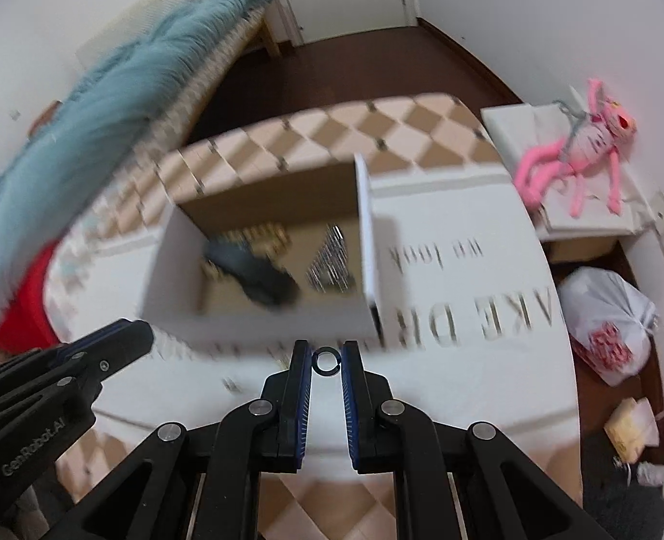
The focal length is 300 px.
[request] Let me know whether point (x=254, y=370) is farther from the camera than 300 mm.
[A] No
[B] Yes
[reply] [A]
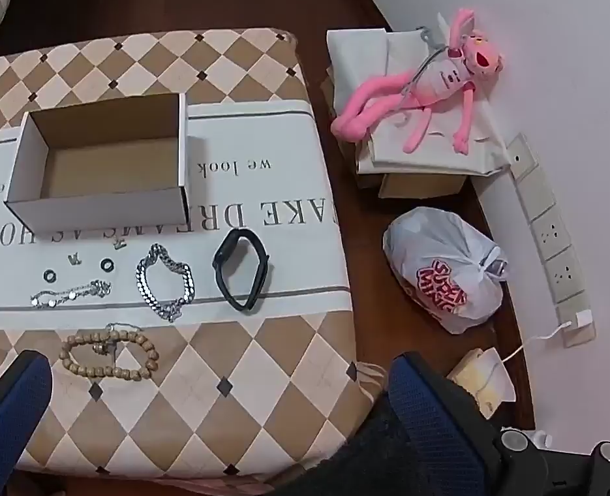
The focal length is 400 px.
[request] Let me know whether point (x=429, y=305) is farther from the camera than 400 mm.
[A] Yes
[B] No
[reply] [A]
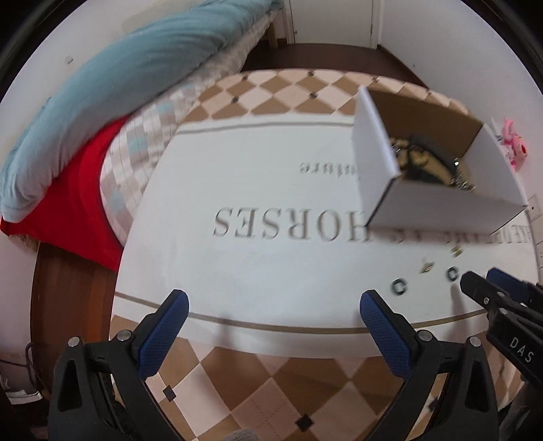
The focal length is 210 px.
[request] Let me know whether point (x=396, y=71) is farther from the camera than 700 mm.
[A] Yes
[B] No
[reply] [A]
